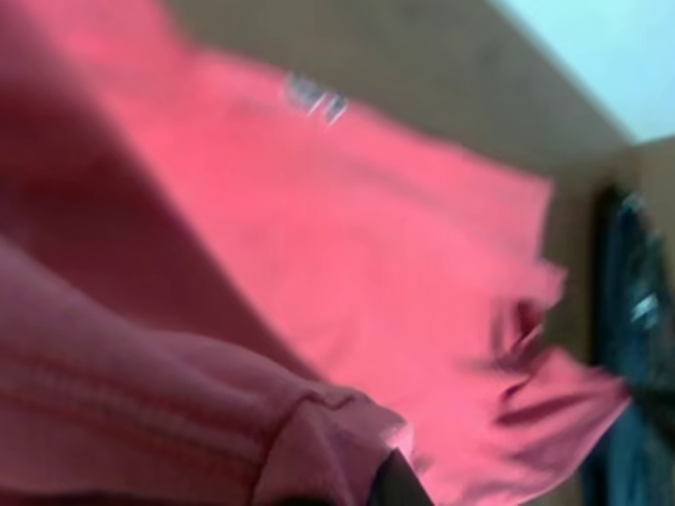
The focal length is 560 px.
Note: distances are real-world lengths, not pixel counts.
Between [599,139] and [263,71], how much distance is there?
66.1 cm

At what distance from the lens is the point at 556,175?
0.70 m

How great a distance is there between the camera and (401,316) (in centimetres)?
43.1

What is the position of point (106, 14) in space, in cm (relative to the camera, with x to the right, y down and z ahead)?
(-11.4, -11.8, 28.2)

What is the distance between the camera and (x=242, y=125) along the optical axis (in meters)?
0.34

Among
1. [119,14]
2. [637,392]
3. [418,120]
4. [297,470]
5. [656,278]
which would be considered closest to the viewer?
[297,470]

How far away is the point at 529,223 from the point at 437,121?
179mm

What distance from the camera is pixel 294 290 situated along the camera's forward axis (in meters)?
0.36

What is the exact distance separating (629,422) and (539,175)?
0.34 metres

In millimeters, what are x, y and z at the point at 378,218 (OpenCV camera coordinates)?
(31, -25, 416)

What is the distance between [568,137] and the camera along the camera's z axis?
2.438 feet

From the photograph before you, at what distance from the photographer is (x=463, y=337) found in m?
0.49

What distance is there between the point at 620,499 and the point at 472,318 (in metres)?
0.36

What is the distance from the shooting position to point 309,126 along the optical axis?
1.224 ft

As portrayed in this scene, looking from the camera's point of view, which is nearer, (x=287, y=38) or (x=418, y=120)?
(x=287, y=38)

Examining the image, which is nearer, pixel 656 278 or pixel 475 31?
pixel 475 31

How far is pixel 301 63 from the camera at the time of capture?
1.267ft

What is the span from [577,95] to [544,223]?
25.4 cm

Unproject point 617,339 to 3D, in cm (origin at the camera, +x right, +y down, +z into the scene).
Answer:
(36.0, 11.1, 70.4)

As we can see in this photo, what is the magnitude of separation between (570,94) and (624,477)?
507 millimetres

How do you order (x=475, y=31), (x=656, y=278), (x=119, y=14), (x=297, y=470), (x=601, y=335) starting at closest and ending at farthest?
(x=297, y=470) → (x=119, y=14) → (x=475, y=31) → (x=601, y=335) → (x=656, y=278)

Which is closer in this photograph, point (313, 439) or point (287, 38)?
point (313, 439)

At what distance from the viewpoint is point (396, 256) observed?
1.407 ft
